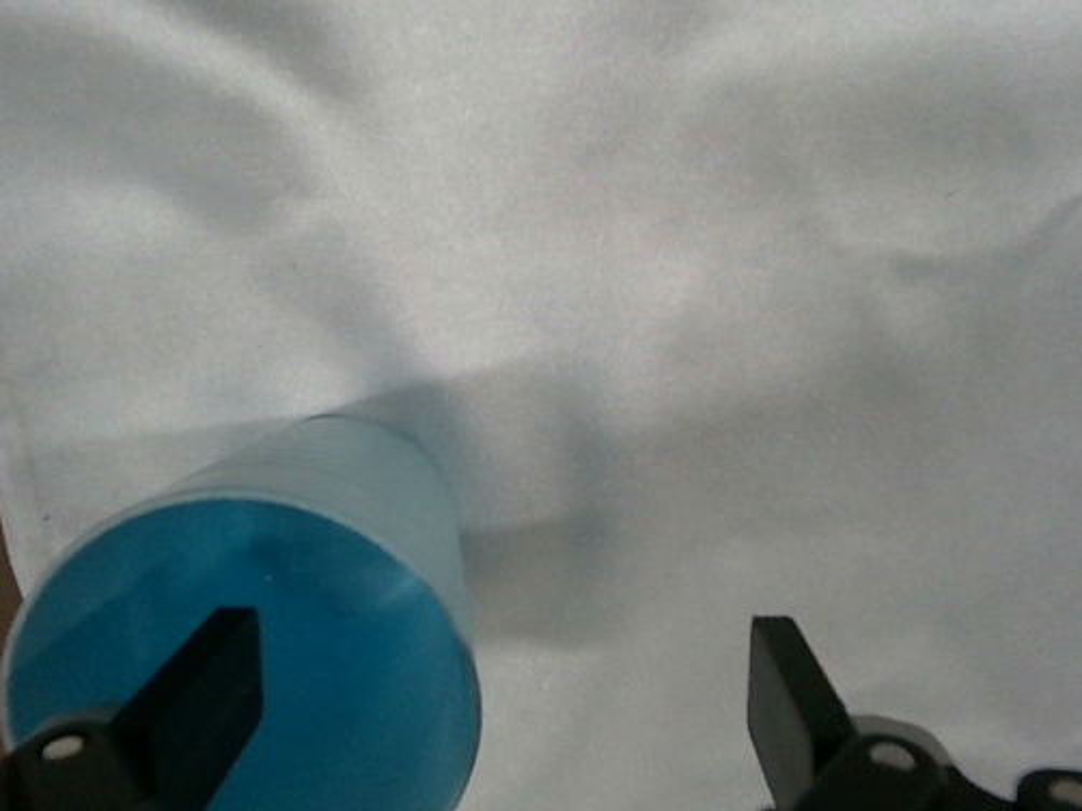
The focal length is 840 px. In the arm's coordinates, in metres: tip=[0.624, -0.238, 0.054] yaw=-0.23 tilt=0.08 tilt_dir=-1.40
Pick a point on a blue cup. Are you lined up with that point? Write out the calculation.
Blue cup: at (261, 527)
Where the gripper would land: (512, 545)
Offset right in the image ≈ -0.063 m
Offset up in the image ≈ 0.008 m
Image right, in the arm's axes = (cos(yaw), sin(yaw)) = (cos(-0.23), sin(-0.23)) = (0.974, -0.228)
Image up, in the arm's axes = (-sin(yaw), cos(yaw)) = (0.228, 0.974)
Move = offset right × image right + offset up × image up = -0.063 × (0.974, -0.228) + 0.008 × (0.228, 0.974) = (-0.060, 0.022) m
Goal = tip + move = (0.624, -0.238) + (-0.060, 0.022) = (0.564, -0.216) m
Distance to move = √((-0.060)² + 0.022²) = 0.064 m
Lined up (within 0.02 m)? 0.064 ≥ 0.02, so no
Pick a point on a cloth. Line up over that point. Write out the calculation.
Cloth: at (751, 177)
Where the gripper would land: (512, 545)
Offset right in the image ≈ 0.060 m
Offset up in the image ≈ 0.092 m
Image right, in the arm's axes = (cos(yaw), sin(yaw)) = (cos(-0.23), sin(-0.23)) = (0.974, -0.228)
Image up, in the arm's axes = (-sin(yaw), cos(yaw)) = (0.228, 0.974)
Move = offset right × image right + offset up × image up = 0.060 × (0.974, -0.228) + 0.092 × (0.228, 0.974) = (0.079, 0.076) m
Goal = tip + move = (0.624, -0.238) + (0.079, 0.076) = (0.703, -0.162) m
Distance to move = √(0.079² + 0.076²) = 0.110 m
Lined up before the move (within 0.02 m)? 0.110 ≥ 0.02, so no
